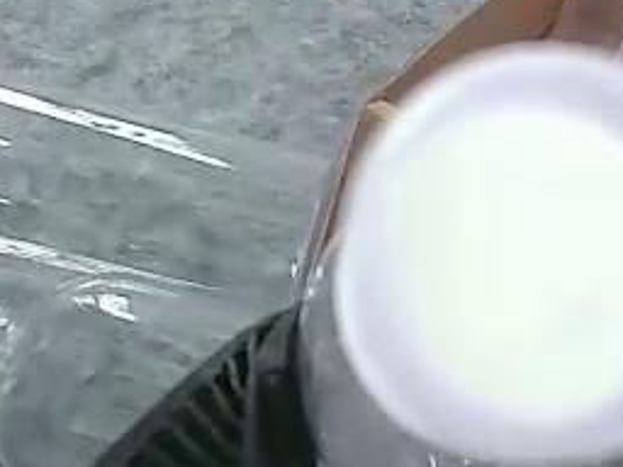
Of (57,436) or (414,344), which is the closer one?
(414,344)

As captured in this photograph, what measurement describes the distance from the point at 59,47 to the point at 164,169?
0.168ft

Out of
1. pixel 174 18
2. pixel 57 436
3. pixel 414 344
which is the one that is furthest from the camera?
pixel 174 18

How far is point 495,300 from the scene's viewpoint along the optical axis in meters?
0.10

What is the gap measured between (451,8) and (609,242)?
0.860 feet

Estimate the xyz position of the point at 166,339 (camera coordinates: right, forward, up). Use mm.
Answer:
(-30, 249, -22)

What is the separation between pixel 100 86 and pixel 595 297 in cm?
21.8

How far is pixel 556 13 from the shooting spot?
0.33 metres

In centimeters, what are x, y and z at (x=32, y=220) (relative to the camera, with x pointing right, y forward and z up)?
(-6.2, 26.5, 0.4)

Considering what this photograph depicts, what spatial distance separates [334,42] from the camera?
1.073 feet

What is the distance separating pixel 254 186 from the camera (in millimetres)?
283

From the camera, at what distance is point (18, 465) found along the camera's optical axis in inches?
8.95

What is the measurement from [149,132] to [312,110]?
0.04m

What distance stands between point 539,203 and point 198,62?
220mm

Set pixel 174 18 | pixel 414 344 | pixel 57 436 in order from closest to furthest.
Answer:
pixel 414 344
pixel 57 436
pixel 174 18

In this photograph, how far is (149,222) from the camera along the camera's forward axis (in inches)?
10.62

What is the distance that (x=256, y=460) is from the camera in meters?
0.11

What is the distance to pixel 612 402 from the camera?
9.8 cm

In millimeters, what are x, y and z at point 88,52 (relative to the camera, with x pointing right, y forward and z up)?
(-59, 305, 49)

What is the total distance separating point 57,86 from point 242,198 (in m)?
0.06

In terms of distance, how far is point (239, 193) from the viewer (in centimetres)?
28.0

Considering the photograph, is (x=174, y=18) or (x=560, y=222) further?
(x=174, y=18)
